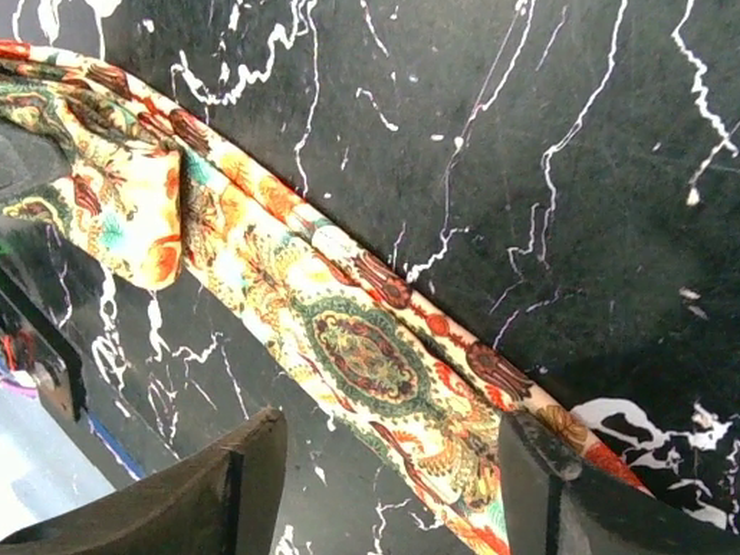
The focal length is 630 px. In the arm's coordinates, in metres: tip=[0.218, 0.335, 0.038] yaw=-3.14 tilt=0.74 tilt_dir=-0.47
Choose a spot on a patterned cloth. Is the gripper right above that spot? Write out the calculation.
Patterned cloth: at (168, 204)
Where the gripper would land: (425, 394)
Offset right in the image ≈ -0.090 m
Offset up in the image ≈ 0.032 m
Image right, in the arm's axes = (cos(yaw), sin(yaw)) = (cos(-3.14), sin(-3.14)) = (-1.000, -0.002)
Image up, in the arm's axes = (-sin(yaw), cos(yaw)) = (0.002, -1.000)
Move = offset right × image right + offset up × image up = -0.090 × (-1.000, -0.002) + 0.032 × (0.002, -1.000) = (0.090, -0.032) m
New position = tip + move = (0.218, 0.335) + (0.090, -0.032) = (0.308, 0.303) m
Distance to move = √(0.090² + (-0.032)²) = 0.096 m
Lined up (within 0.02 m)? 0.096 ≥ 0.02, so no
